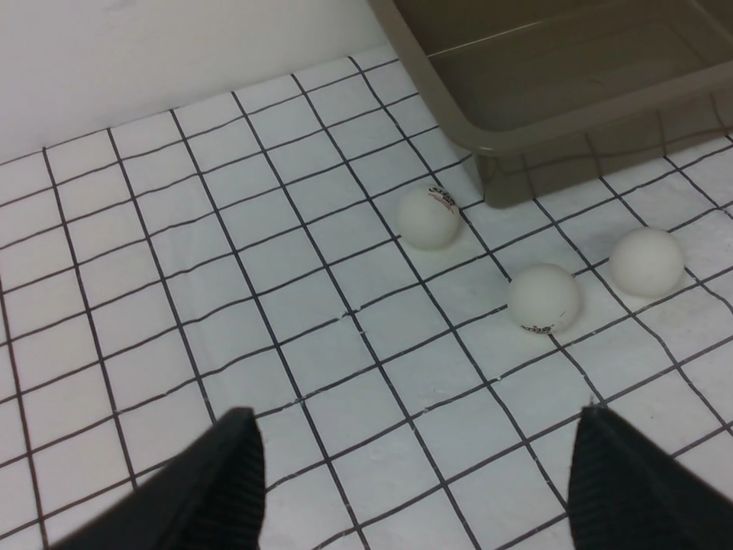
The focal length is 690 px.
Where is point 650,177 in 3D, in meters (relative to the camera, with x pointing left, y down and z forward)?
(-0.190, -0.065, 0.455)

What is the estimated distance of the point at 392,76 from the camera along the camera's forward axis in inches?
21.33

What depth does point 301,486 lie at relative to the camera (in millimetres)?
357

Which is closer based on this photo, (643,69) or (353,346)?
(353,346)

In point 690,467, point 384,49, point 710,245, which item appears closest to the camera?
point 690,467

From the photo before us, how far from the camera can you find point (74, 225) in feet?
1.58

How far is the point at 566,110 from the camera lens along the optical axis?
0.50 m

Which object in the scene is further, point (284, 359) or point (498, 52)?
point (498, 52)

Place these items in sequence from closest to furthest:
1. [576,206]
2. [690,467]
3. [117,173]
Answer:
[690,467], [576,206], [117,173]

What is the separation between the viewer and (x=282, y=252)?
45.0 cm

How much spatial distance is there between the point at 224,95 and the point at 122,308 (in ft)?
0.65

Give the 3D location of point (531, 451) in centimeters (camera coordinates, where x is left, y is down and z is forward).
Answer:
(-8.6, 9.2, 35.4)

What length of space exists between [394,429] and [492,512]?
0.07m

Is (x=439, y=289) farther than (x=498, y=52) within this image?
No

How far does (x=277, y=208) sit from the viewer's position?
47.3 centimetres

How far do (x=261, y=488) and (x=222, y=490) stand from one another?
2.1 cm

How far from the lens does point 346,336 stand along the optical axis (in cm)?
40.7

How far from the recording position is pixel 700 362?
0.37 metres

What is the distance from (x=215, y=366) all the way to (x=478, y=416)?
0.505 ft

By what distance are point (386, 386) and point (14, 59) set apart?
0.33m

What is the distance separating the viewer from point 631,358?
37.9 cm

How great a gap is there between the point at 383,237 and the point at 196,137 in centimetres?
17.4

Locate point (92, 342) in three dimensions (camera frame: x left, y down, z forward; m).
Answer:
(0.164, 0.041, 0.424)
